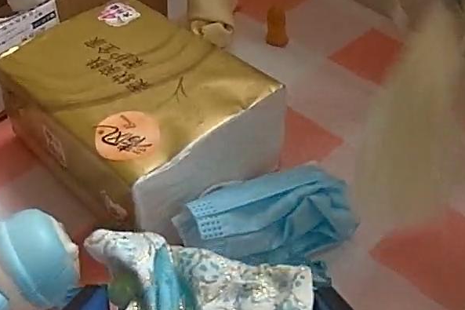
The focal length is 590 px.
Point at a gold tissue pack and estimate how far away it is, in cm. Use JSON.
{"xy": [139, 96], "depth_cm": 27.3}
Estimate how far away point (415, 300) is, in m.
0.257
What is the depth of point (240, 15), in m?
0.427
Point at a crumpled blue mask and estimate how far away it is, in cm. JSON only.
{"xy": [273, 214], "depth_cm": 26.3}
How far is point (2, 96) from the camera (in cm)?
32.3
